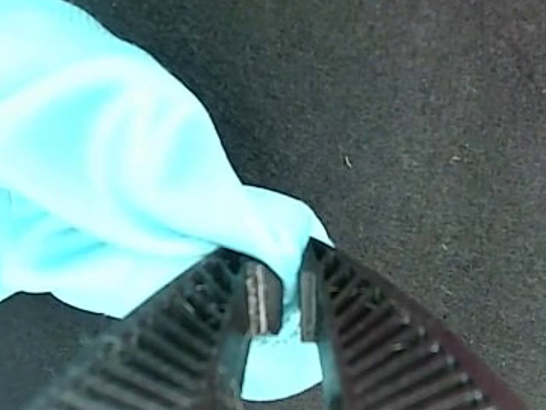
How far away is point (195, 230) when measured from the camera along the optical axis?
13.0 centimetres

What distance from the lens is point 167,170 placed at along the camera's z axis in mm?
129

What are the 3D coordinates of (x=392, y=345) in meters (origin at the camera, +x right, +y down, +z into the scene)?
(0.017, 0.020, 0.100)

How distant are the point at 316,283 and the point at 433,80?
2.67 inches

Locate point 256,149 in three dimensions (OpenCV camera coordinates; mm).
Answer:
(-4, -14, 176)

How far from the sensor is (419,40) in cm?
15.9

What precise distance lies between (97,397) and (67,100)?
0.057 meters

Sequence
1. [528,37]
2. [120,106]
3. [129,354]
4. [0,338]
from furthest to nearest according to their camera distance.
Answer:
[0,338] > [528,37] > [120,106] > [129,354]

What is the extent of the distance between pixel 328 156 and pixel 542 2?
0.207 feet

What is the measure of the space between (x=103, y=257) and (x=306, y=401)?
9.7 cm

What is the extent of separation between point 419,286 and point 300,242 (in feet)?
0.224

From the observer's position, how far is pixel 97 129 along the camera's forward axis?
0.418 ft

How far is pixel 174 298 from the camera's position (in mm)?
113

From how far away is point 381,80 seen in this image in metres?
0.165

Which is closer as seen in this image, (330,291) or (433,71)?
(330,291)

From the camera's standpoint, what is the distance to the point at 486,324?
19.5 cm

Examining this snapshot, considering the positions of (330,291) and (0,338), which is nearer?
(330,291)

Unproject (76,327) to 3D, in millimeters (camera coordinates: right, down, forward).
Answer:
(-57, 35, 207)

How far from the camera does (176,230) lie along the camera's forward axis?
13.2 centimetres

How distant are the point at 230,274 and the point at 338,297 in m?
0.020

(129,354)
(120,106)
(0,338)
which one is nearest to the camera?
(129,354)

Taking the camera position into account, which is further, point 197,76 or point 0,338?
point 0,338

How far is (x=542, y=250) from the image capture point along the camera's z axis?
18.2 centimetres
